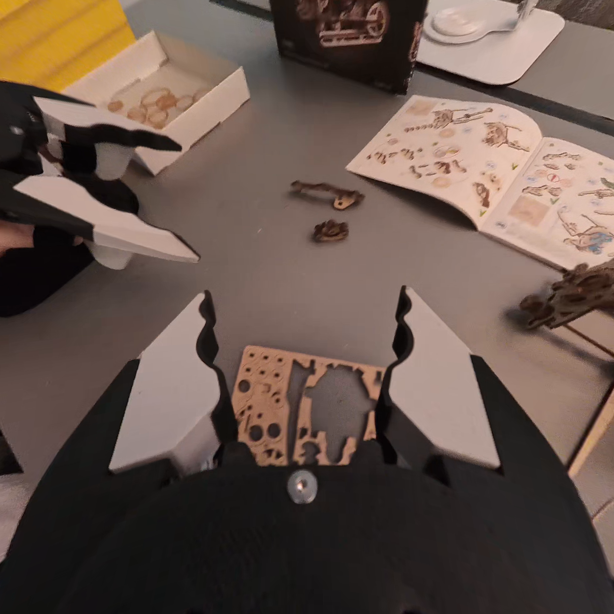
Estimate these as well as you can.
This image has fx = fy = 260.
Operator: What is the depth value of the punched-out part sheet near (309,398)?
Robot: It's 7.7 inches away.
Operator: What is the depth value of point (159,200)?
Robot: It's 11.5 inches away.
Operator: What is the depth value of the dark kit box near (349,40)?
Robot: It's 11.6 inches away.
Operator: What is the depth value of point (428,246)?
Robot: It's 9.3 inches away.
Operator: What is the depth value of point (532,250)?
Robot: It's 8.7 inches away.
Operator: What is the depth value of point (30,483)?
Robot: It's 7.8 inches away.
